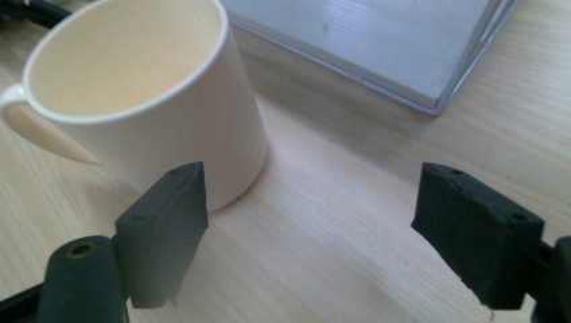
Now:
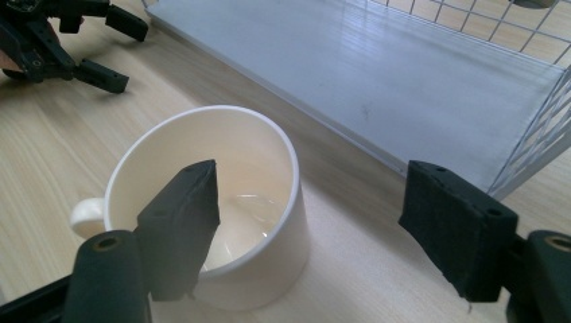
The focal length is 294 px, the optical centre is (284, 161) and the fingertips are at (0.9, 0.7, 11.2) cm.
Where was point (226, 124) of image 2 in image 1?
[165, 10]
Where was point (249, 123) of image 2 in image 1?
[190, 1]
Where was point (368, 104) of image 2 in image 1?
[328, 20]
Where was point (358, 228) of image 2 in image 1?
[319, 135]
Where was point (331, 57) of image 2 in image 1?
out of view
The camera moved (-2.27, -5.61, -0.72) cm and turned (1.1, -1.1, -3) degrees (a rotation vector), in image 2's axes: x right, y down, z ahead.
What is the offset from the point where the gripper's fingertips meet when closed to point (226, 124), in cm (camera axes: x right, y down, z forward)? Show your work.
In image 1: (165, 10)
Lens distortion: small
With the camera's turn undone = (165, 10) rotated by (-1.1, 1.1, 3) degrees = (180, 12)
Parallax in y = 12 - 124 = -112 px
Pixels from centre = 12 - 161 = -149 px
Depth = (focal length · move down - pixels from centre · move ahead) / parallax = (294 · (-5.61) - (-149) · (-0.72)) / (-112) = (-1649.34 - 107.28) / (-112) = -1756.62 / (-112) = 15.7 cm
Right of the camera = (x - centre x) · depth / focal length = (226 - 284) · 15.7 / 294 = -3.1 cm
Down from the camera = (y - centre y) · depth / focal length = (124 - 161) · 15.7 / 294 = -2.0 cm
Offset = (right, down, depth) - fingertips = (-3.1, -2.0, 15.7) - (0.9, 0.7, 11.2) = (-4.0, -2.7, 4.5) cm
Between the fingers? no
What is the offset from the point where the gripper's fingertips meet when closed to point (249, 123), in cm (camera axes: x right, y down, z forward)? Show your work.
In image 1: (190, 1)
Lens distortion: small
With the camera's turn undone = (190, 1) rotated by (-1.1, 1.1, 3) degrees = (205, 5)
Parallax in y = 5 - 123 = -118 px
Pixels from centre = 5 - 161 = -156 px
Depth = (focal length · move down - pixels from centre · move ahead) / parallax = (294 · (-5.61) - (-156) · (-0.72)) / (-118) = (-1649.34 - 112.32) / (-118) = -1761.66 / (-118) = 14.9 cm
Right of the camera = (x - centre x) · depth / focal length = (249 - 284) · 14.9 / 294 = -1.8 cm
Down from the camera = (y - centre y) · depth / focal length = (123 - 161) · 14.9 / 294 = -1.9 cm
Offset = (right, down, depth) - fingertips = (-1.8, -1.9, 14.9) - (0.9, 0.7, 11.2) = (-2.7, -2.6, 3.7) cm
Between the fingers? no
